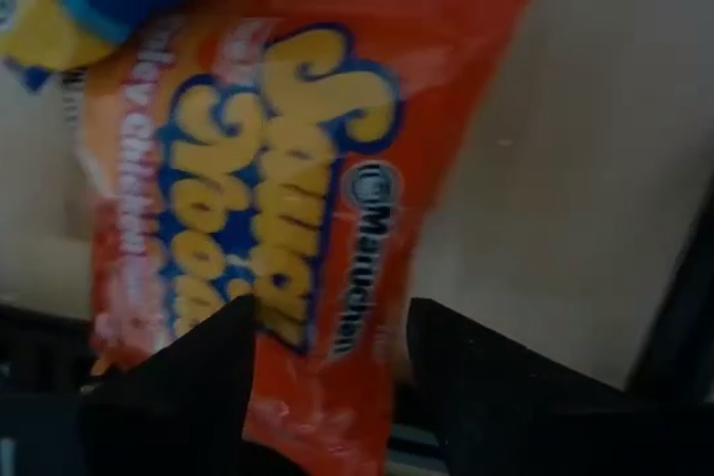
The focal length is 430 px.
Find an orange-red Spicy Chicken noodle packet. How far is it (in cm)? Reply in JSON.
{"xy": [275, 114], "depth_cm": 8.8}
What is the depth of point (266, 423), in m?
0.12
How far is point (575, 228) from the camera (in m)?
0.12
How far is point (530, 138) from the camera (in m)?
0.12
